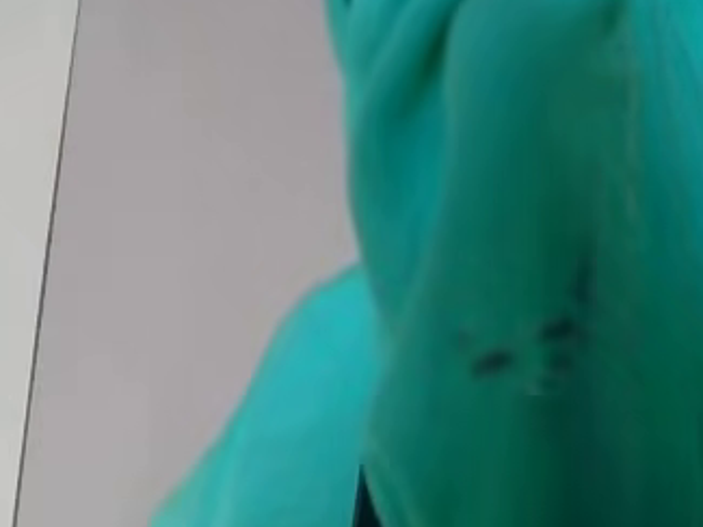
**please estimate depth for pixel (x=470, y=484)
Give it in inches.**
2.5 inches.

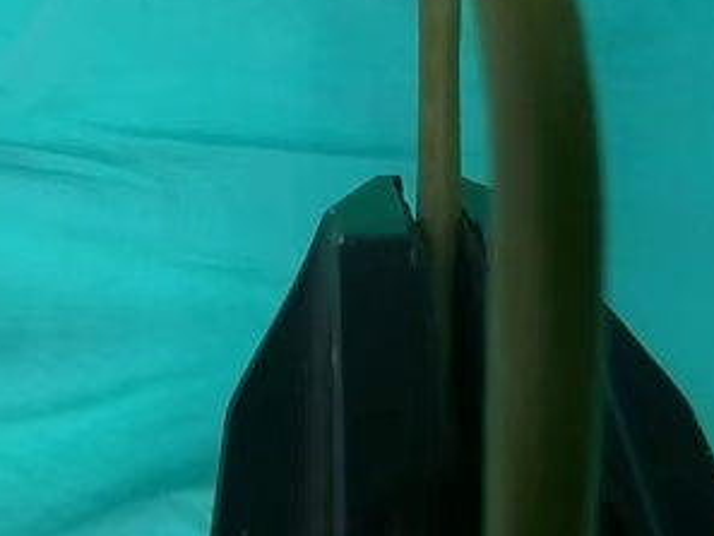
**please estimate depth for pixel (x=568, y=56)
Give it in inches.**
2.5 inches.

